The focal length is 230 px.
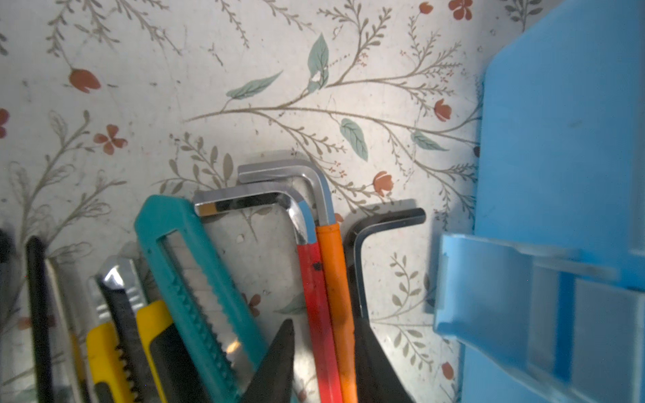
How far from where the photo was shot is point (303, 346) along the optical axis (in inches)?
4.42

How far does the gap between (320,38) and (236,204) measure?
90mm

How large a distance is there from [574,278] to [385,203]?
0.072 metres

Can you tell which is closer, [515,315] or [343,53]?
[515,315]

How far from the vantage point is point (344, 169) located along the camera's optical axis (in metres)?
0.119

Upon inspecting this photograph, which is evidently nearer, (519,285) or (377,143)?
(519,285)

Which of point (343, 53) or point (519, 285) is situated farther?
point (343, 53)

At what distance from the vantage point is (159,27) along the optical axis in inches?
4.20

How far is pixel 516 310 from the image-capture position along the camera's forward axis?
0.302ft

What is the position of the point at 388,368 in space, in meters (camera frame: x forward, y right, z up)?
(0.069, 0.020, -0.047)

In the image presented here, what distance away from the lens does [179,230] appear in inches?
3.79

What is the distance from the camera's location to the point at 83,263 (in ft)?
0.325

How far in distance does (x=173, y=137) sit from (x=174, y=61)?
0.110 feet

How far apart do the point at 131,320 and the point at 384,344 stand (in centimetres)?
11.7

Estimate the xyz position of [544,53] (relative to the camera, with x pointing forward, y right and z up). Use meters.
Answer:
(0.098, 0.096, 0.060)

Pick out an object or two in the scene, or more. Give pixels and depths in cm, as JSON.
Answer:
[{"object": "sleeved hex keys", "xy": [310, 273], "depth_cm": 10.4}]

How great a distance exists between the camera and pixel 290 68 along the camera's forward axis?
0.116m

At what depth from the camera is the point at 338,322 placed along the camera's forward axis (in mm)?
105
